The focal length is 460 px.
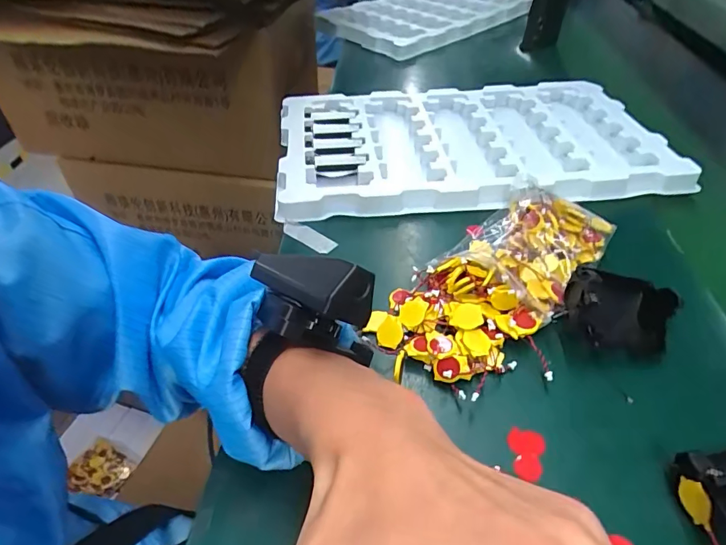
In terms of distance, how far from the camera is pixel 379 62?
2.582ft

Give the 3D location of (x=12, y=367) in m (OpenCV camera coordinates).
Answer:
(-0.186, 0.050, 0.241)

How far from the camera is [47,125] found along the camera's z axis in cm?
86.1

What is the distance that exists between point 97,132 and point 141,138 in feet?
0.30

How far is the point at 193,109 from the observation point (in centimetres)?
80.1

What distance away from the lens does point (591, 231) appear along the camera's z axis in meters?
0.40

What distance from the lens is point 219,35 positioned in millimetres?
580

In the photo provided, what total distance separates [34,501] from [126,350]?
10.9 centimetres

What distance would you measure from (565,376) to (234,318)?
0.729ft

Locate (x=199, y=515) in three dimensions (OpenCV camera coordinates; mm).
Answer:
(-92, 137, 256)

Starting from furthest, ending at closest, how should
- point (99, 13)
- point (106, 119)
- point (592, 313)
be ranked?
point (106, 119), point (99, 13), point (592, 313)

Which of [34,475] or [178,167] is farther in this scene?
[178,167]

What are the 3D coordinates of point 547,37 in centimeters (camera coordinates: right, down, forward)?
(26.9, -34.2, 66.3)

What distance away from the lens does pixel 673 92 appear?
1061 millimetres

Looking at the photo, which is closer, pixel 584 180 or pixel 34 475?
pixel 34 475

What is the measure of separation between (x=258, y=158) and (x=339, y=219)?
472 mm

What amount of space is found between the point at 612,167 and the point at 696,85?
917 millimetres

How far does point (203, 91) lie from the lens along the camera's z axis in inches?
30.28

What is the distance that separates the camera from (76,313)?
25.4 cm

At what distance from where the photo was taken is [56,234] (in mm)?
261

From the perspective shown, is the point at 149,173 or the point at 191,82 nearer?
the point at 191,82

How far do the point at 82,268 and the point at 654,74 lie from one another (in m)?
1.20

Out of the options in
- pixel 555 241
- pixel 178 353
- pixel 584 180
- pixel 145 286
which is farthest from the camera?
pixel 584 180
